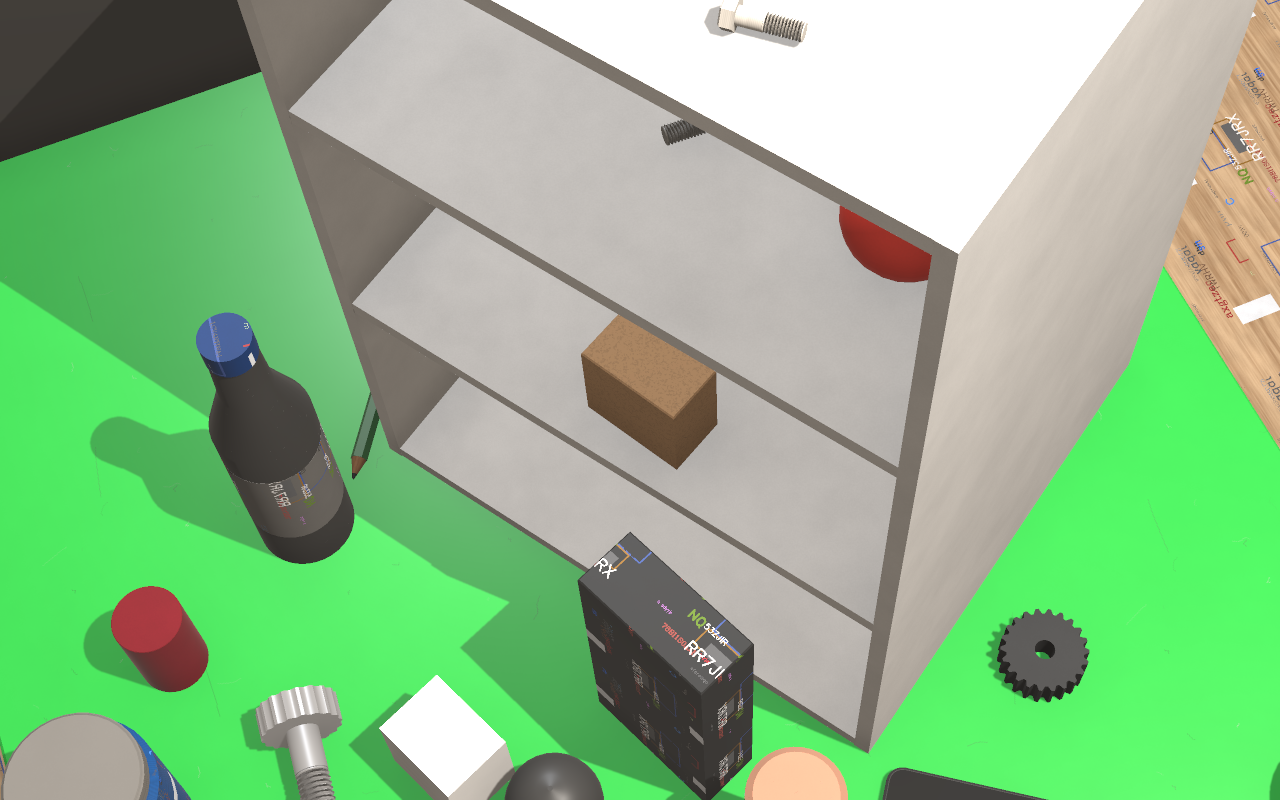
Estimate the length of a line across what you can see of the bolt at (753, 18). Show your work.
Actual size ~ 3.2 cm
Edge pixels: (719, 13), (807, 26)
Size in pixels = sqrt((807 - 719)**2 + (26 - 13)**2) = 89 px
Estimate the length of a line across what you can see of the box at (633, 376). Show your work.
Actual size ~ 8.1 cm
Edge pixels: (589, 345), (710, 431)
Size in pixels = sqrt((710 - 589)**2 + (431 - 345)**2) = 148 px
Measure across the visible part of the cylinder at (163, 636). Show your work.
Actual size ~ 4.0 cm
Edge pixels: (130, 659), (189, 619)
Size in pixels = sqrt((189 - 130)**2 + (659 - 619)**2) = 71 px
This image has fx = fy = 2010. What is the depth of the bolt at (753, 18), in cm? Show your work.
Depth = focal length * actual size / size in pixels = 2010 * 3.2 / 89 = 72.3 cm
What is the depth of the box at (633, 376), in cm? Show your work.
Depth = focal length * actual size / size in pixels = 2010 * 8.1 / 148 = 110.0 cm
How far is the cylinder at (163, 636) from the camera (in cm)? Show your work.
Depth = focal length * actual size / size in pixels = 2010 * 4.0 / 71 = 113.2 cm
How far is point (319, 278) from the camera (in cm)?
134.7
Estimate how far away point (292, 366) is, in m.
1.32
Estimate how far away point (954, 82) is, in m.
0.73
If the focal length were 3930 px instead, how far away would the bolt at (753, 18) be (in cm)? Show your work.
Depth = focal length * actual size / size in pixels = 3930 * 3.2 / 89 = 141.3 cm
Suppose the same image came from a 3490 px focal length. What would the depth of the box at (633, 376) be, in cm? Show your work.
Depth = focal length * actual size / size in pixels = 3490 * 8.1 / 148 = 191.0 cm
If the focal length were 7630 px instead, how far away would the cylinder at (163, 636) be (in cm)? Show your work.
Depth = focal length * actual size / size in pixels = 7630 * 4.0 / 71 = 429.9 cm
